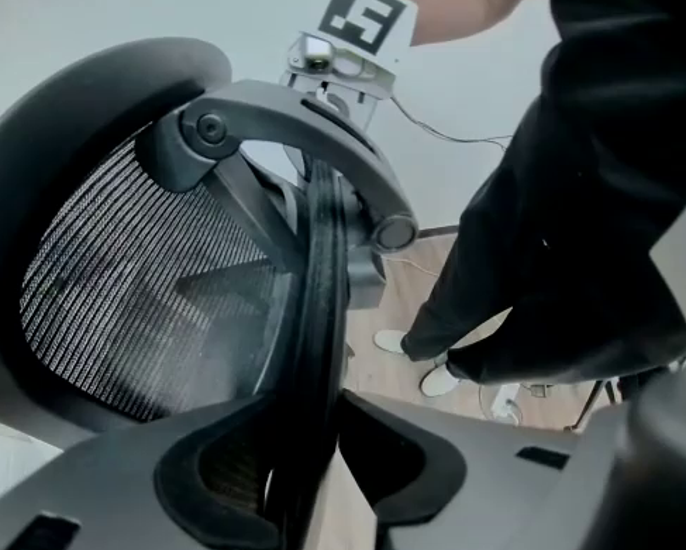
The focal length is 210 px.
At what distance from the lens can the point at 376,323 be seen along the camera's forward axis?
3.908 ft

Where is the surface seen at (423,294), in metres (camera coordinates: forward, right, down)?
(1.300, 0.499, 0.112)

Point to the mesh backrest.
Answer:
(127, 292)

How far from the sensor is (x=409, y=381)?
0.97m

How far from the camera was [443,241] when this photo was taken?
156.9 cm

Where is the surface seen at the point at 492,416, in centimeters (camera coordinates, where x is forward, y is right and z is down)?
(81.5, 75.2, 65.5)

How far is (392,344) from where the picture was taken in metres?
1.10

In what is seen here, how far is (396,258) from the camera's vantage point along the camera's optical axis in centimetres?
147.1

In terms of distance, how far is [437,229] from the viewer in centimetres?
160.2

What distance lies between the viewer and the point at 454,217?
1.57 meters

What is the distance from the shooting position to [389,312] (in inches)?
48.55
